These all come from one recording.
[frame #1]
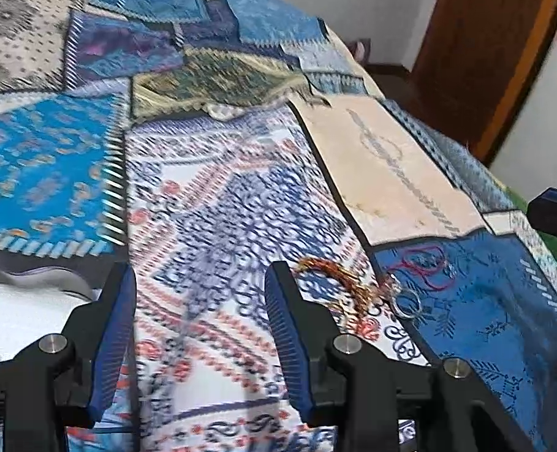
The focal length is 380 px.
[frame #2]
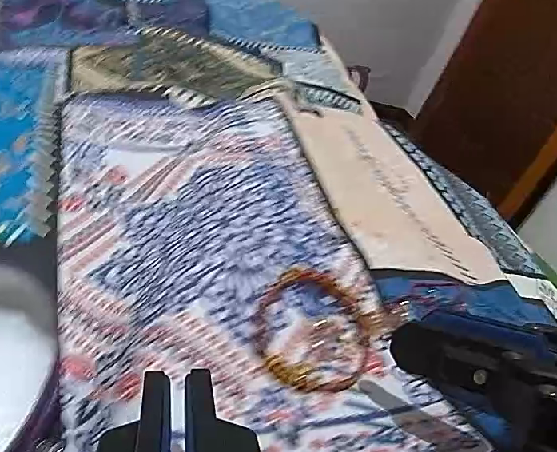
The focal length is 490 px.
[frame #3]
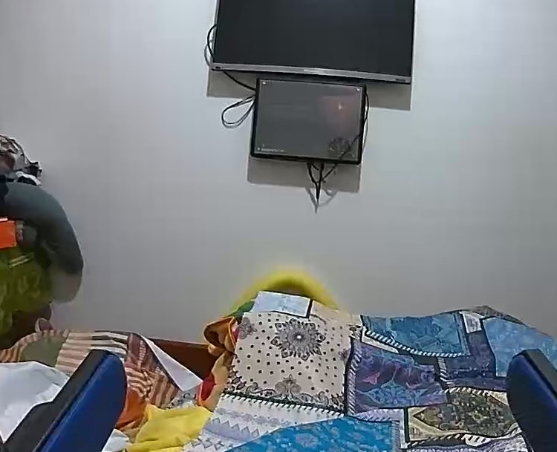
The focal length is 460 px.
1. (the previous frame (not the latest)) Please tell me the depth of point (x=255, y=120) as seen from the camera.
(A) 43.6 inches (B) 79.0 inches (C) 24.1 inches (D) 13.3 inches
(D) 13.3 inches
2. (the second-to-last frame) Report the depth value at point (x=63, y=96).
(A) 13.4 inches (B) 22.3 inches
(A) 13.4 inches
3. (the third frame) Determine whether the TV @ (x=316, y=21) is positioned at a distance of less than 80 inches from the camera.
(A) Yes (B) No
(A) Yes
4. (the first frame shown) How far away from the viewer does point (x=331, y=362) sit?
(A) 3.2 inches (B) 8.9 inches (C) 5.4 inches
(A) 3.2 inches
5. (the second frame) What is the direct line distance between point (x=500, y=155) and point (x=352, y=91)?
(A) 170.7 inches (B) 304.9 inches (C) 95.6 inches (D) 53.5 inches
(D) 53.5 inches
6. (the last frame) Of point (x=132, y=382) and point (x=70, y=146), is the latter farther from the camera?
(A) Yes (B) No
(A) Yes
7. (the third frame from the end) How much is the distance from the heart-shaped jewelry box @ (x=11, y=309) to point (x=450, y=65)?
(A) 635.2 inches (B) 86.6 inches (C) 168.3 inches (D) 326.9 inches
(B) 86.6 inches
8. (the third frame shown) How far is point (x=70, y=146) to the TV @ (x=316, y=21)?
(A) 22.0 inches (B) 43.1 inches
(B) 43.1 inches
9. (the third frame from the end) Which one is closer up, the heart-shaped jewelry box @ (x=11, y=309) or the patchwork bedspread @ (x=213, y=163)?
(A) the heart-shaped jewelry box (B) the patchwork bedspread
(A) the heart-shaped jewelry box
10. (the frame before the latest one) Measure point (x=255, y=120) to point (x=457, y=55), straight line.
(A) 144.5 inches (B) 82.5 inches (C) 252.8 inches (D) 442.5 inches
(B) 82.5 inches
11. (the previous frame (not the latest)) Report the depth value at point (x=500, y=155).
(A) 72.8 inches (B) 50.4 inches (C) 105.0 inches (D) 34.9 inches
(A) 72.8 inches
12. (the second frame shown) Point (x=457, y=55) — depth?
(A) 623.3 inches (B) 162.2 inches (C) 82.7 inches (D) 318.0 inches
(C) 82.7 inches
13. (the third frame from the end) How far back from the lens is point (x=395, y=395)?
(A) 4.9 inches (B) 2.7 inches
(B) 2.7 inches
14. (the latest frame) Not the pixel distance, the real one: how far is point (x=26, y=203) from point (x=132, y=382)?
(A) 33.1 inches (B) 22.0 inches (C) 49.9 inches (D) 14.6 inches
(A) 33.1 inches
